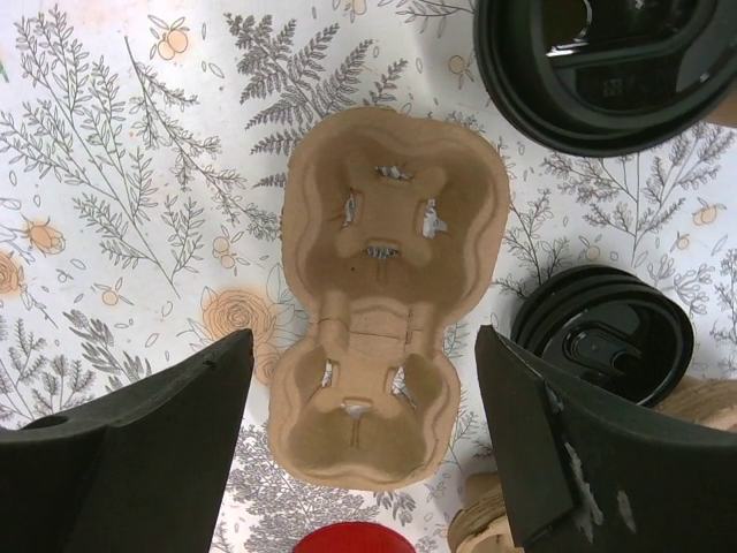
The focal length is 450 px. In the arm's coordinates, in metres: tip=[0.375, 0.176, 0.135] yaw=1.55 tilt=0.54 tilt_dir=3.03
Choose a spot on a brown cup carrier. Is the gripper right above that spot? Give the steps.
Brown cup carrier: pixel (382, 285)
Where the gripper would land: (357, 246)
Offset right in the image: about 0.013 m
Offset up in the image: about -0.015 m
Image right, in the arm's axes = (cos(yaw), sin(yaw)) = (cos(1.55), sin(1.55)) = (0.021, 1.000)
Image up, in the arm's axes = (-sin(yaw), cos(yaw)) = (-1.000, 0.021)
Move = offset right * image right + offset up * image up = 0.013 * (0.021, 1.000) + (-0.015) * (-1.000, 0.021) = (0.015, 0.013) m
Goal = tip + move = (0.375, 0.176) + (0.015, 0.013) = (0.390, 0.189) m
Distance to move = sqrt(0.015^2 + 0.013^2) = 0.01985 m
Lined up (within 0.02 m)? 0.01985 < 0.02, so yes
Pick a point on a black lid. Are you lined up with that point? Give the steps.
Black lid: pixel (594, 322)
Where the gripper would land: (357, 246)
Offset right in the image: about 0.133 m
Offset up in the image: about -0.038 m
Image right, in the arm's axes = (cos(yaw), sin(yaw)) = (cos(1.55), sin(1.55)) = (0.021, 1.000)
Image up, in the arm's axes = (-sin(yaw), cos(yaw)) = (-1.000, 0.021)
Move = offset right * image right + offset up * image up = 0.133 * (0.021, 1.000) + (-0.038) * (-1.000, 0.021) = (0.041, 0.132) m
Goal = tip + move = (0.375, 0.176) + (0.041, 0.132) = (0.416, 0.308) m
Distance to move = sqrt(0.041^2 + 0.132^2) = 0.138 m
Lined up (within 0.02 m)? 0.138 >= 0.02, so no
